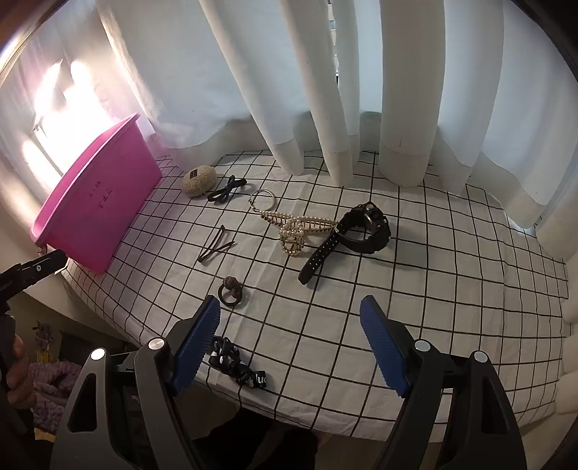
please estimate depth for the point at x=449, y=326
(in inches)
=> 8.3 in
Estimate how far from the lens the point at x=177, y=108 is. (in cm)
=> 32.5 cm
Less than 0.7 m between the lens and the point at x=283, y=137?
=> yep
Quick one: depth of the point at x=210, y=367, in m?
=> 0.241 m
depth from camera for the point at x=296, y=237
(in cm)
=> 28.6 cm
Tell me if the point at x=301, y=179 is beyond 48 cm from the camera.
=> nope
